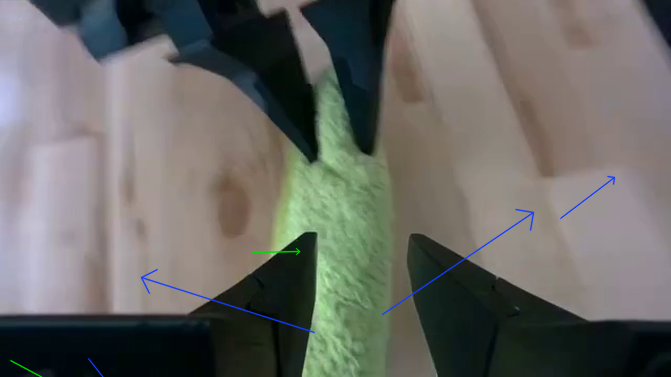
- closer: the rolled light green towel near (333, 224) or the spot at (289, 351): spot at (289, 351)
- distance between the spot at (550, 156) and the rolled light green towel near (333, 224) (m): 0.12
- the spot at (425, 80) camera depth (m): 0.19
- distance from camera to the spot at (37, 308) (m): 0.16
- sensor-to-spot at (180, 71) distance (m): 0.19
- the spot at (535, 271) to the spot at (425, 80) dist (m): 0.11
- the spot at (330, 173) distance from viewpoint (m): 0.14
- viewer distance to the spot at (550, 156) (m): 0.17
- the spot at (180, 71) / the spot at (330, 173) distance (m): 0.12
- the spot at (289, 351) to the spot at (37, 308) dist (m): 0.16
